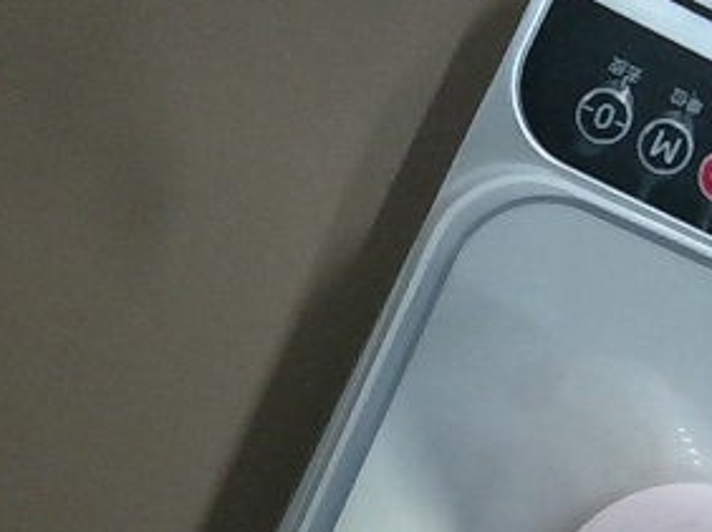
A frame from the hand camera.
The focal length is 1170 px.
Report the depth value at the point at [124, 104]. Use m. Roughly is fine.
Around 0.26 m.
Report the depth value at the point at [319, 187]. Use m. Roughly is fine.
Around 0.26 m.
Report the depth value at the point at [324, 180]. Use m. Roughly is fine.
Around 0.26 m.
